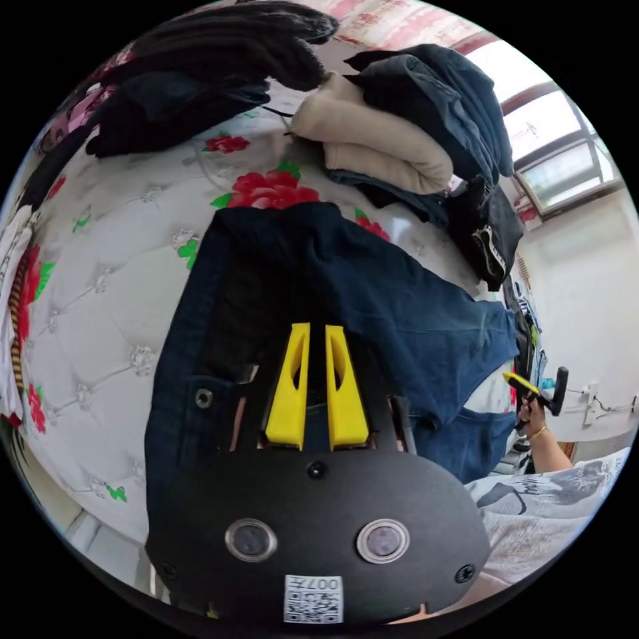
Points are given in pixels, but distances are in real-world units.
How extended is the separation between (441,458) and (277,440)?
1.294 ft

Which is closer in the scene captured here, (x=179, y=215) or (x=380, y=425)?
(x=380, y=425)

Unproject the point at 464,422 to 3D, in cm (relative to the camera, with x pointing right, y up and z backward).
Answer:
(31.3, -21.5, -30.6)

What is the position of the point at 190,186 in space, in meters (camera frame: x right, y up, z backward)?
(-0.190, 0.197, -0.184)

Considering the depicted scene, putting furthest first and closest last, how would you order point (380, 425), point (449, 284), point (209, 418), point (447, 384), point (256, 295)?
point (449, 284) → point (447, 384) → point (256, 295) → point (209, 418) → point (380, 425)

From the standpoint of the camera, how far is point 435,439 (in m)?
0.259

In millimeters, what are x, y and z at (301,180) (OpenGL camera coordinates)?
(-34, 239, -256)

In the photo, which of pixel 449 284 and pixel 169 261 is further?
pixel 449 284

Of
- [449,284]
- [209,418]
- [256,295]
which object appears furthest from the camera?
[449,284]

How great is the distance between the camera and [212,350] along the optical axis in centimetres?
17.2

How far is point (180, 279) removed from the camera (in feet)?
0.554

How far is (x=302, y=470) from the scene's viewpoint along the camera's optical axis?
0.046 metres

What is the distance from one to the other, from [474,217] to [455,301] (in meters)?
0.216

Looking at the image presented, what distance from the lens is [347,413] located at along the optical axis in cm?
6.9

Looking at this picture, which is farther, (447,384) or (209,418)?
(447,384)

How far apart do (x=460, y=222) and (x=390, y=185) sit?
0.699 ft

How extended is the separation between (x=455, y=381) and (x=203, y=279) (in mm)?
386

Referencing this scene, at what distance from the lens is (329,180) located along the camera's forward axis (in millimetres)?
279

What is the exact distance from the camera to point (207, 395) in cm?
15.3

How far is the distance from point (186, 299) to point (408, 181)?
396mm

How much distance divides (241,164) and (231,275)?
20.7 cm

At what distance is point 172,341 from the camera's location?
15.7 cm

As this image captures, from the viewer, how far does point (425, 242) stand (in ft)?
1.166
